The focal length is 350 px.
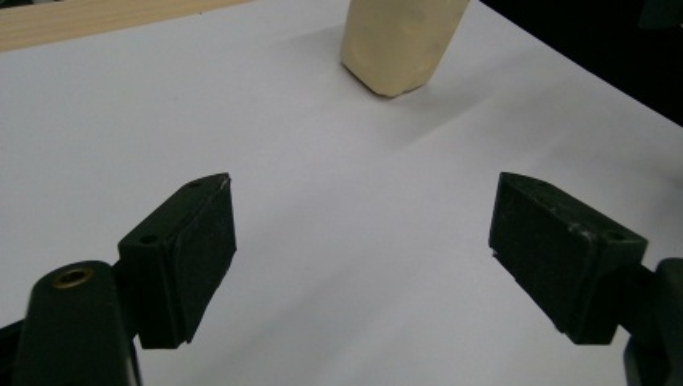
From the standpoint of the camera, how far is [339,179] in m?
0.28

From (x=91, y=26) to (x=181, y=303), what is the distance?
418 mm

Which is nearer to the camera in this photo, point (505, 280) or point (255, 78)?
point (505, 280)

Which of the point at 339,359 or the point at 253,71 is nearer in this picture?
the point at 339,359

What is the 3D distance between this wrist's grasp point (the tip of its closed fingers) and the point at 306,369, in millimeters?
129

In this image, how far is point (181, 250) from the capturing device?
0.07 m

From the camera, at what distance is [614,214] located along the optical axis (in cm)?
32.1

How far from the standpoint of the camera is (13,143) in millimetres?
244

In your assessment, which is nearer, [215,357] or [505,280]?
[215,357]

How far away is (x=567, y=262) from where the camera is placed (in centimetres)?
7.5

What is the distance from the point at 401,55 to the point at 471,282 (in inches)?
7.72

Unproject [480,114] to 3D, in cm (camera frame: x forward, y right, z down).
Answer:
(36.9, 14.7, -8.3)

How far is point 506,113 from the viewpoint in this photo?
14.93 inches

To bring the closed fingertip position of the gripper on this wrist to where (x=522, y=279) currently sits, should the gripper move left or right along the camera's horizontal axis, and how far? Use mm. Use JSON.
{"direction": "right", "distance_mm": 38}

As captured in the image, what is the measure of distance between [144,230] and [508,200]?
3.48 inches

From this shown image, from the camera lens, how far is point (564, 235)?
7.6 centimetres

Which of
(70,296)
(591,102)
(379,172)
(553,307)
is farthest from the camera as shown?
(591,102)

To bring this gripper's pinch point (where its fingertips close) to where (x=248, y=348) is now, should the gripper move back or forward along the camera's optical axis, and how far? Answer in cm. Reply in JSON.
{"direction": "forward", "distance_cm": 8.5}

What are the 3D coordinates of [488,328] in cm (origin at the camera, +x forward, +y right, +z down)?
(23.4, 9.9, 9.1)

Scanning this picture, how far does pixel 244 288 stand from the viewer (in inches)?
8.56

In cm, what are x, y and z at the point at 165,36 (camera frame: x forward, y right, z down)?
(34.3, -17.4, -15.6)

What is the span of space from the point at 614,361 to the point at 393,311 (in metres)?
0.16

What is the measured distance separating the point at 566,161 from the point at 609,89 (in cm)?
18.9

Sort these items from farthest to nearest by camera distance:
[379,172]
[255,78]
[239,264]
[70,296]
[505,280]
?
[255,78]
[379,172]
[505,280]
[239,264]
[70,296]

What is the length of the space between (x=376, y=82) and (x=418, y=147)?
0.246 feet

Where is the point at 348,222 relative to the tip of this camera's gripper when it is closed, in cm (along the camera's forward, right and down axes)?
(14.7, -0.4, 1.4)

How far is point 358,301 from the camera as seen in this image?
0.23 m
